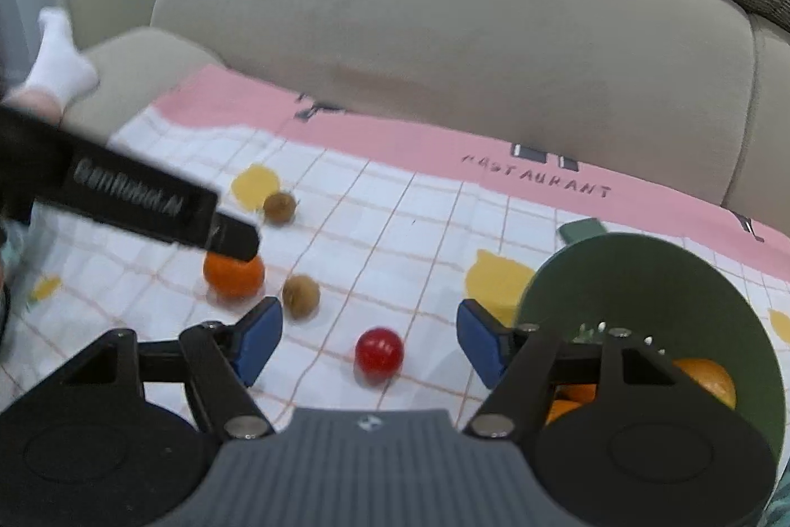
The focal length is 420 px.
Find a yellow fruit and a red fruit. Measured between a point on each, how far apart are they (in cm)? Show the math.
Yellow fruit: at (704, 371), depth ≈ 17.8 cm
Red fruit: at (378, 348), depth ≈ 23.5 cm
Difference across the image ≈ 19.7 cm
Depth difference = 23.5 - 17.8 = 5.7 cm
Straight-line distance = sqrt(difference across the image^2 + depth difference^2) = sqrt(19.7^2 + 5.7^2) = 20.5 cm
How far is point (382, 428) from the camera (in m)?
0.053
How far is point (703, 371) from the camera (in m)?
0.178
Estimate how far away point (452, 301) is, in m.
0.284
